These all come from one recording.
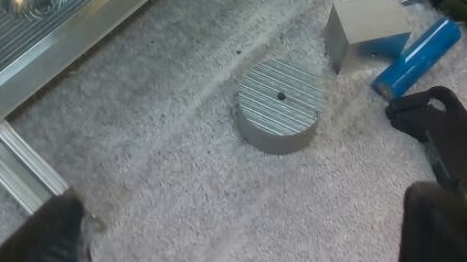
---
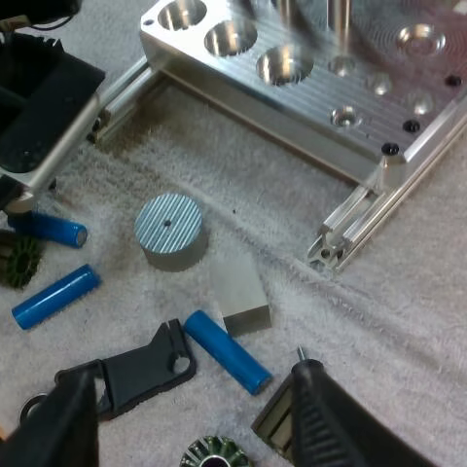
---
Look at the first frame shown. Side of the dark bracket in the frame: right.
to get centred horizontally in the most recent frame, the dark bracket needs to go right.
